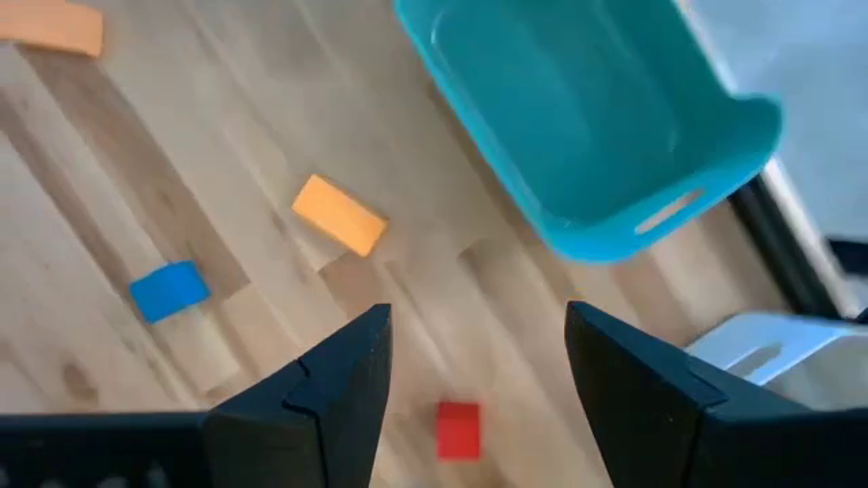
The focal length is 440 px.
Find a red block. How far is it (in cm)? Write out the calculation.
Location: (459, 430)
Edge pixels: (459, 401), (459, 461)
Apparent size = 461 - 401 = 60 px
Actual size ~ 4.0 cm
Distance = focal length * actual size / apparent size = 440 * 4.0 / 60 = 29.3 cm
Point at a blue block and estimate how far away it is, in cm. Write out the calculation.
Location: (171, 290)
Edge pixels: (158, 268), (179, 312)
Apparent size = sqrt((179 - 158)**2 + (312 - 268)**2) = 49 px
Actual size ~ 3.2 cm
Distance = focal length * actual size / apparent size = 440 * 3.2 / 49 = 28.7 cm
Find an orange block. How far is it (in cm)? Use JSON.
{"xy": [339, 214], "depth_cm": 30.1}
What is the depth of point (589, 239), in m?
0.280
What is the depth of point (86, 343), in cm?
32.3
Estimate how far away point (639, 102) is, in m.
0.304
